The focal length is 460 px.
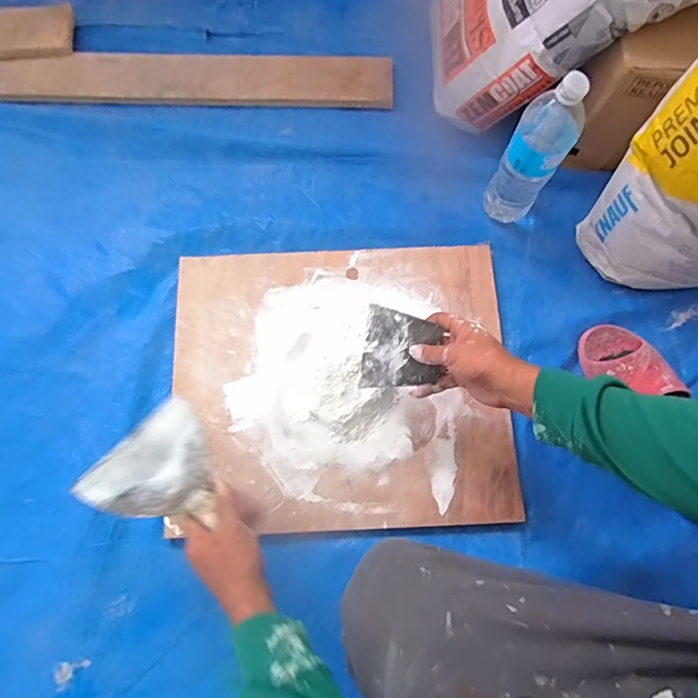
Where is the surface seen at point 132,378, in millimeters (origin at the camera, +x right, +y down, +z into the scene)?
(-330, 45, 700)

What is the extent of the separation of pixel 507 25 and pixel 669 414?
59.1 centimetres

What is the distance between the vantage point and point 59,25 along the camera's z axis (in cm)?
84.7

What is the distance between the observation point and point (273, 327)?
2.324 feet

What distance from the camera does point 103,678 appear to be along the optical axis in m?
0.593

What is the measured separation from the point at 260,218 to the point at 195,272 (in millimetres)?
138

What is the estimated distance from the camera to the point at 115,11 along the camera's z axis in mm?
873

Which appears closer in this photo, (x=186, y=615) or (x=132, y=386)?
(x=186, y=615)

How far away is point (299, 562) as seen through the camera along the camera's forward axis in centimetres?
62.3

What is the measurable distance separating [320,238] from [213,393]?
0.985ft

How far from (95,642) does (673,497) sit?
0.699 m

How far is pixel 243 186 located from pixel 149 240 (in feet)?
0.594

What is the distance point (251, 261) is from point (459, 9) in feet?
1.730

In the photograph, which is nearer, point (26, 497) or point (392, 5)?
point (26, 497)

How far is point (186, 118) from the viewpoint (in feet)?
2.685

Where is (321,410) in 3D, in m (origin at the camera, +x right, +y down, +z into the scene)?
(-0.040, 0.089, 0.666)

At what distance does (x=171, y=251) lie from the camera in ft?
2.465

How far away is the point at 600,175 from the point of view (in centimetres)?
78.4

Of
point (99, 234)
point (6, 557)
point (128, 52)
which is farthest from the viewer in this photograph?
point (128, 52)

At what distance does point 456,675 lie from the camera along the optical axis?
1.225ft

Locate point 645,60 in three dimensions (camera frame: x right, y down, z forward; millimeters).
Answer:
(387, -375, 599)

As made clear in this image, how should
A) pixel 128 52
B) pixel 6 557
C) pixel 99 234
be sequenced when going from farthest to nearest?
pixel 128 52, pixel 99 234, pixel 6 557

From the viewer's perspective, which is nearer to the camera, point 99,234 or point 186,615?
point 186,615
